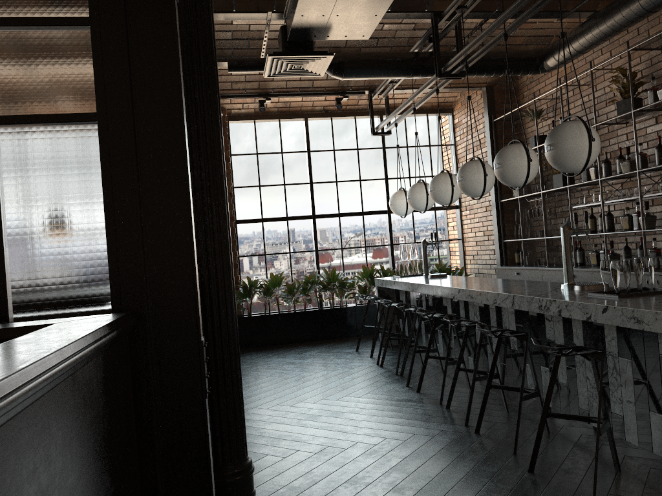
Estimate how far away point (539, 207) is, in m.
7.255
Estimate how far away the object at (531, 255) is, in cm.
778.3
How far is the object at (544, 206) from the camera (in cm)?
719.9
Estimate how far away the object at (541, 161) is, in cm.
720.4
